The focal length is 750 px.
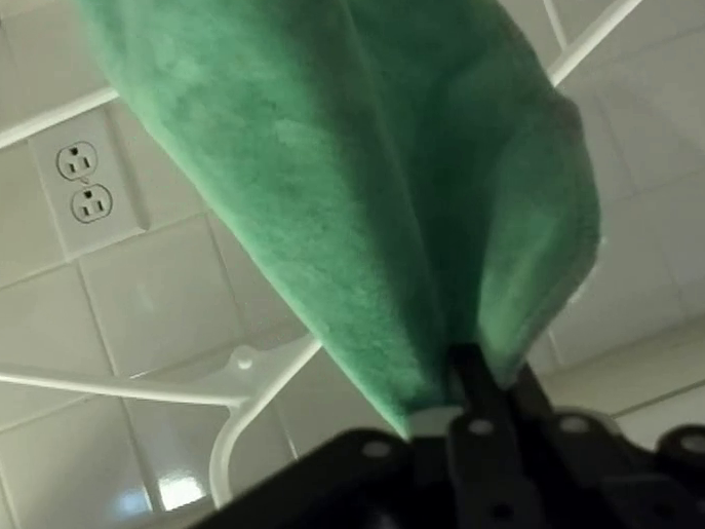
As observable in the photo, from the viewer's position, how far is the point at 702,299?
22.89 inches

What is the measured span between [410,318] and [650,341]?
18.66 inches

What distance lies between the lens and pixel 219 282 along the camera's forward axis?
595mm

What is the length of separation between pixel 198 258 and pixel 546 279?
1.546ft

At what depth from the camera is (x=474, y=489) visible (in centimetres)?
10.1

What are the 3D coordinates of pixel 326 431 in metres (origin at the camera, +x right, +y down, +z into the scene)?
(-0.020, 0.128, 0.571)

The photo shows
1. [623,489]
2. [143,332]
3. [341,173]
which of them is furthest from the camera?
[143,332]

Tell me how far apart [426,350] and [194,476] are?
45.7cm

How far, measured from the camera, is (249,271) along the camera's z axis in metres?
0.595

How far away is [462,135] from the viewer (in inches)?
6.61

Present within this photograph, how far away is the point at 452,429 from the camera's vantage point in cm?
12.6

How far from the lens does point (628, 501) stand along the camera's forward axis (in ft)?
0.320

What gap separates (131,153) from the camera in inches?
24.24

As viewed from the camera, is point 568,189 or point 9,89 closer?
point 568,189

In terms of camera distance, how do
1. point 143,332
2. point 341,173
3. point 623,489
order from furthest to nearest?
point 143,332 → point 341,173 → point 623,489

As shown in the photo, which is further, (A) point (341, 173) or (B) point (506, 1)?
(B) point (506, 1)

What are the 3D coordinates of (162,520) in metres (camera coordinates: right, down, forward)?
(-0.145, 0.195, 0.567)

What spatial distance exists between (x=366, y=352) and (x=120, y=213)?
49.0cm

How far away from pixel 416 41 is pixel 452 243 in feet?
0.151

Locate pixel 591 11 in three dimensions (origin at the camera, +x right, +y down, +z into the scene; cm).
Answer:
(19.6, -20.7, 62.6)

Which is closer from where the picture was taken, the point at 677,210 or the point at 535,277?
the point at 535,277

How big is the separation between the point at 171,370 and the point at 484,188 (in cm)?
46.4

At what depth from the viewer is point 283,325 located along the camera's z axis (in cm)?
58.7
